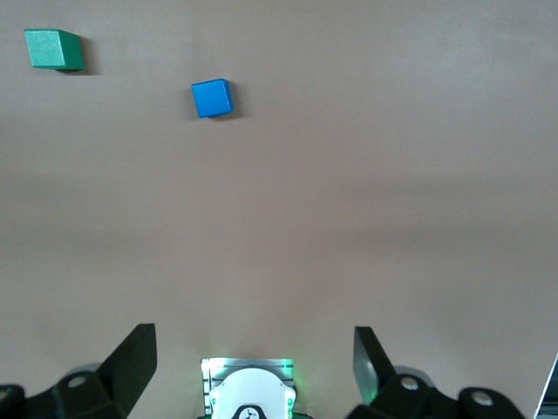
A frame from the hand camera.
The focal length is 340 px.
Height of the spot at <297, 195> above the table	0 mm
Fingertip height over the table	444 mm
